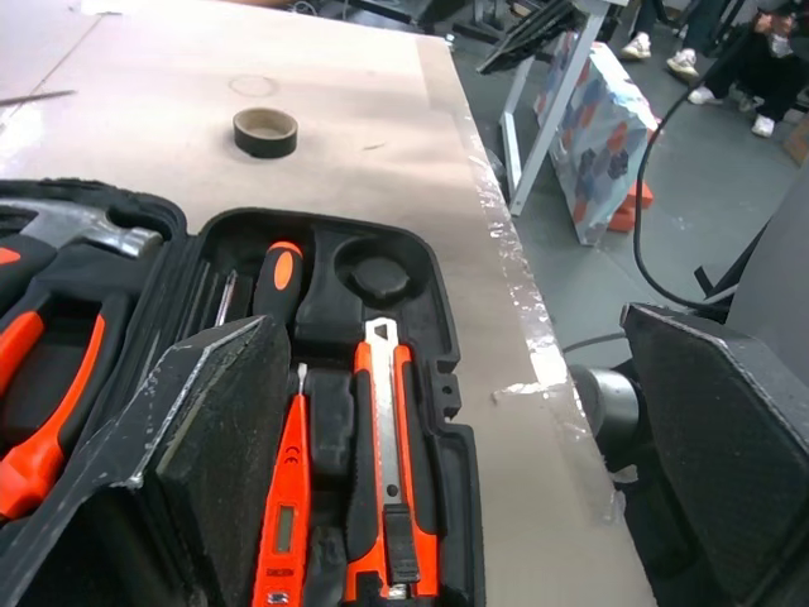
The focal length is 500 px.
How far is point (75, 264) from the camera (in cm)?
24.7
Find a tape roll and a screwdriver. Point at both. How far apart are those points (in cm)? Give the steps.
Tape roll: pixel (266, 133), depth ≈ 38.9 cm
Screwdriver: pixel (276, 294), depth ≈ 26.3 cm
Offset across the image ≈ 13.4 cm
Depth offset = 38.9 - 26.3 = 12.6 cm
Distance = sqrt(offset across the image^2 + depth offset^2) = sqrt(13.4^2 + 12.6^2) = 18.4 cm
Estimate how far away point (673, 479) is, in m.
0.08
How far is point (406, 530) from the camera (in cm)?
19.7
